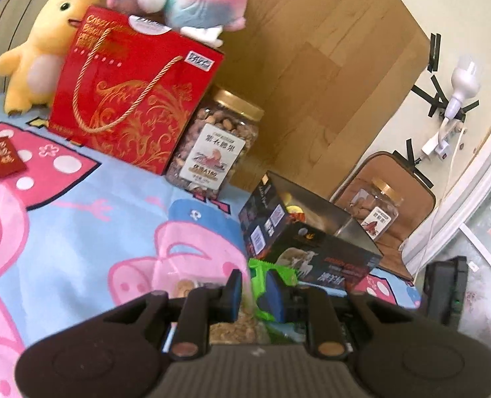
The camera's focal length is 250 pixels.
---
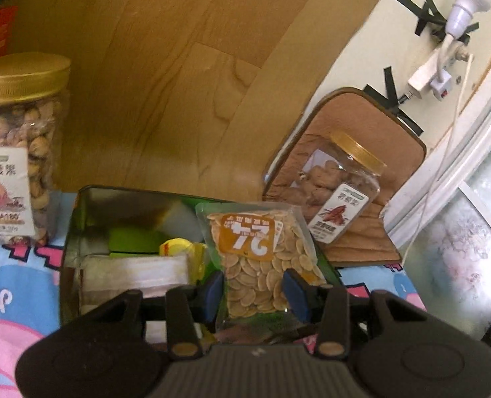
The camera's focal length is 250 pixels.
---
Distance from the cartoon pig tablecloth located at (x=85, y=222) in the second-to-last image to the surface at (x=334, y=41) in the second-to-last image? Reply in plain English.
Around 48.8 centimeters, point to point.
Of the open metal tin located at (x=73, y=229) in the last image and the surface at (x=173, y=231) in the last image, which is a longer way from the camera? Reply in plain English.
That would be the surface at (x=173, y=231) in the last image.
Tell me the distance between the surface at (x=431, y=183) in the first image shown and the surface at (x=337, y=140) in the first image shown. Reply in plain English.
Looks like 37.7 centimeters.
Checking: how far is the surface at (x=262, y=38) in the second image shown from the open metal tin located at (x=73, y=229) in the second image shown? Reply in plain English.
Estimated: 26.5 centimeters.
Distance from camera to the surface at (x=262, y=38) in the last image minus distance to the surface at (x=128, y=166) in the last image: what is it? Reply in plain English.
-5.5 centimeters.
